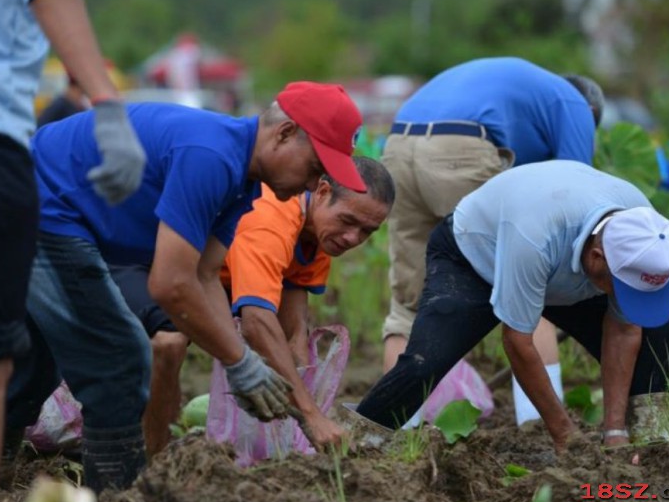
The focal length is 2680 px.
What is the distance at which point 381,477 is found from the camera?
7395 mm

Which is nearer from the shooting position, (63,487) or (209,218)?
(63,487)

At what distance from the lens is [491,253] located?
29.9ft

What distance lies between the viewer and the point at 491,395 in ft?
38.4

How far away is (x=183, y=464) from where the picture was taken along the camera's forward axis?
6619mm

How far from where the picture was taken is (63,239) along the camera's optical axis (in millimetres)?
7131

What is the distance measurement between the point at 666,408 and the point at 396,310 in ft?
8.08

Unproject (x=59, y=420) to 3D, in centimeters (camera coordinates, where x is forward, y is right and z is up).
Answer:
(933, -96, -59)

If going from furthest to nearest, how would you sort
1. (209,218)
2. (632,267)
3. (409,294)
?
(409,294) → (632,267) → (209,218)

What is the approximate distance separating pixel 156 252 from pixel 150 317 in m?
2.13

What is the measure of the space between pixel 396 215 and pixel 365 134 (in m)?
7.21

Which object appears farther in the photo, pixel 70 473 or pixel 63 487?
pixel 70 473

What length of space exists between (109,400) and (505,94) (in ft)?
13.5

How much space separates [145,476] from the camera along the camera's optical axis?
6.33m

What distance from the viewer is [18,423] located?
798cm

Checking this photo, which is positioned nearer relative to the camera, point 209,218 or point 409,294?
point 209,218

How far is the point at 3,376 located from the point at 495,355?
24.9 ft

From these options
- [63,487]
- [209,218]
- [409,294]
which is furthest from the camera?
[409,294]

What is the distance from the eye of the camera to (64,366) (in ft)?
23.8

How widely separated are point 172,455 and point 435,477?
1.36 m

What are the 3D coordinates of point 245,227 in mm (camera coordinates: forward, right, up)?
(8735, -290, 77)

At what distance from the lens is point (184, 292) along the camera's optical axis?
21.8 ft

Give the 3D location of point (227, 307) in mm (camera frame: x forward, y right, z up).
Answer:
(7306, -292, -154)
